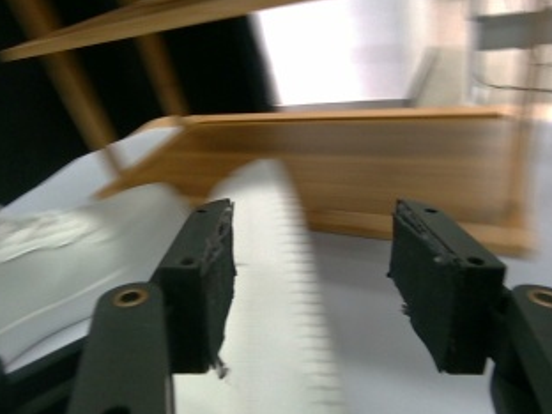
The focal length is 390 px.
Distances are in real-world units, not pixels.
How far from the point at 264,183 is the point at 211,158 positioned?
0.931 ft

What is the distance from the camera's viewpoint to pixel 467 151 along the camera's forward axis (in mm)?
373

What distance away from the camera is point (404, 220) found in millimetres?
91

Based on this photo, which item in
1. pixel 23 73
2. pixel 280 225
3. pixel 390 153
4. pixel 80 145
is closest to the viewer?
pixel 280 225

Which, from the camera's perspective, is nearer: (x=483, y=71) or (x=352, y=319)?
(x=352, y=319)

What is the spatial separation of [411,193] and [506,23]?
5.415ft

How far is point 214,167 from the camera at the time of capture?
0.475 m

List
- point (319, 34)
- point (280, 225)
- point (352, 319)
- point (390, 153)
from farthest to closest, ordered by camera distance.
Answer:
point (319, 34), point (390, 153), point (352, 319), point (280, 225)

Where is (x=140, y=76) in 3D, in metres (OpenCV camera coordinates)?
(-0.584, -0.562, 1.661)

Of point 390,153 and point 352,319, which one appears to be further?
point 390,153

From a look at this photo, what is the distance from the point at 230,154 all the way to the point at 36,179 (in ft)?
3.527

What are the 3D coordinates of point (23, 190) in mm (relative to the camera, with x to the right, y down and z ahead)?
(-818, -55, 1249)

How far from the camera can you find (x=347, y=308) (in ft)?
0.875

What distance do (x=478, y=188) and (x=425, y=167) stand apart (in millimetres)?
57

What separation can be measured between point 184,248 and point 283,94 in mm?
2112

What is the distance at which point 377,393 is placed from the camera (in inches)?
8.52

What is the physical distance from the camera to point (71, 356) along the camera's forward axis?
2.56 inches

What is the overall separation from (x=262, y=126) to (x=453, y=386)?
0.406 m

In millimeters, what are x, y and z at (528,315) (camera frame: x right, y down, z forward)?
(40, 17, 60)

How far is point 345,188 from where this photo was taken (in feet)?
1.225

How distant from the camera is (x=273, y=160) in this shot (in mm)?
453

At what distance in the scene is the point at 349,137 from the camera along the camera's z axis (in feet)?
1.480

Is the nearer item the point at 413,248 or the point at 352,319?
the point at 413,248
